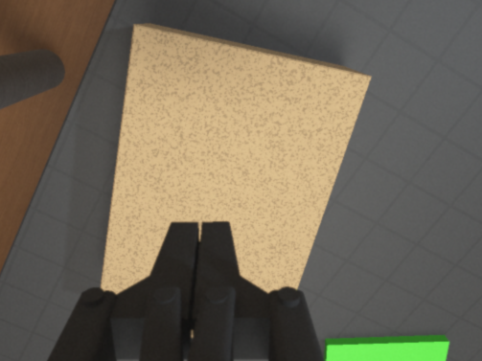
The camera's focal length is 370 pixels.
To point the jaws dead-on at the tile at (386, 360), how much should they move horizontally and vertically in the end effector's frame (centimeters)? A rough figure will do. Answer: right 15, down 21
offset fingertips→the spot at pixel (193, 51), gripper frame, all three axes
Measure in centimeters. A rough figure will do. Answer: left 1, up 5, forward 10
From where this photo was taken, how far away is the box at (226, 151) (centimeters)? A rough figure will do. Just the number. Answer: 21
